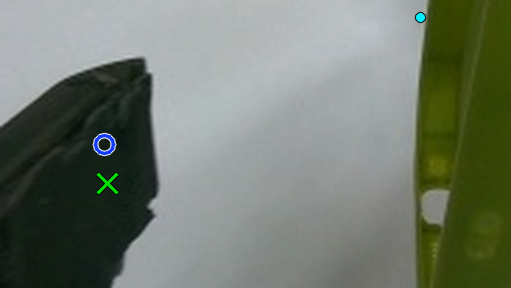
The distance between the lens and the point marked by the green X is 8 cm.
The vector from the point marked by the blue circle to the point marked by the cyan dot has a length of 26 cm.
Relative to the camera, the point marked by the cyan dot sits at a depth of 31 cm.
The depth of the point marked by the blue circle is 8 cm.
